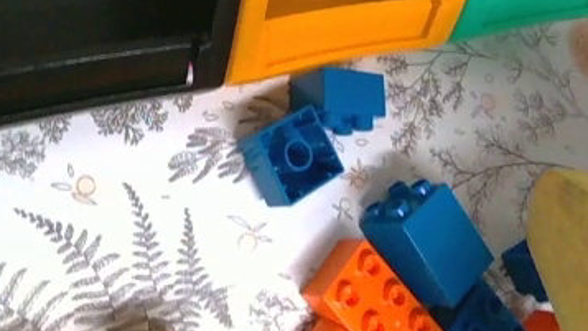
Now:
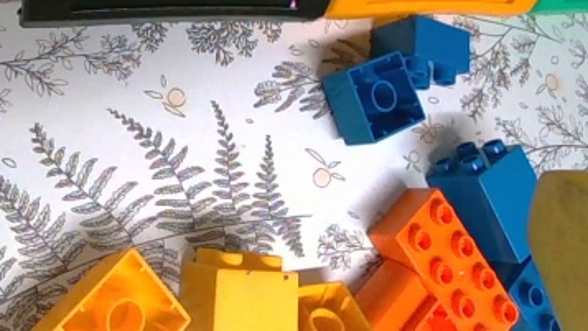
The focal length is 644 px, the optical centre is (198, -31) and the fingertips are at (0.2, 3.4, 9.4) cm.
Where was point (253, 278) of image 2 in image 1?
out of view
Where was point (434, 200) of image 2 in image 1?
[361, 251]
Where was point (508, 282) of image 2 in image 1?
[446, 325]
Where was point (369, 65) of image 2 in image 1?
[284, 122]
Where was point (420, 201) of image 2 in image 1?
[348, 255]
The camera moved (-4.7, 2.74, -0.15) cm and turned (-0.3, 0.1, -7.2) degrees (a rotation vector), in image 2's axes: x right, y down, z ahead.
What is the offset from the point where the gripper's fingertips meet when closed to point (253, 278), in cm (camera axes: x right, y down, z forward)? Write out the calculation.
Same point in image 1: out of view, so can't triangulate
Depth by eye ≈ 21.5 cm
Right of the camera = (x - centre x) · depth / focal length = (253 - 198) · 21.5 / 644 = 1.8 cm
Down from the camera = (y - centre y) · depth / focal length = (278 - (-31)) · 21.5 / 644 = 10.3 cm
Offset = (right, down, depth) - fingertips = (1.8, 10.3, 21.5) - (0.2, 3.4, 9.4) = (1.6, 6.9, 12.1) cm
Is that point where the fingertips would close? no
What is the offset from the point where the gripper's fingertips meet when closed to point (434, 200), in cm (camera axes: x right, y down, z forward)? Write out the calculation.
Same point in image 1: (361, 251)
Lens distortion: small
Corrected for the turn = (361, 251) rotated by (0.3, -0.1, 7.2) degrees = (323, 265)
Shift in x = 323 - 434 = -111 px
Pixels from centre = 323 - 198 = 125 px
Depth = (focal length · move right - pixels from centre · move ahead) / shift = (644 · (-4.7) - 125 · (-0.15)) / (-111) = (-3026.8 - (-18.75)) / (-111) = -3008.05 / (-111) = 27.1 cm
Right of the camera = (x - centre x) · depth / focal length = (434 - 198) · 27.1 / 644 = 9.9 cm
Down from the camera = (y - centre y) · depth / focal length = (200 - (-31)) · 27.1 / 644 = 9.7 cm
Offset = (right, down, depth) - fingertips = (9.9, 9.7, 27.1) - (0.2, 3.4, 9.4) = (9.7, 6.3, 17.7) cm
Is that point where the fingertips would close? no
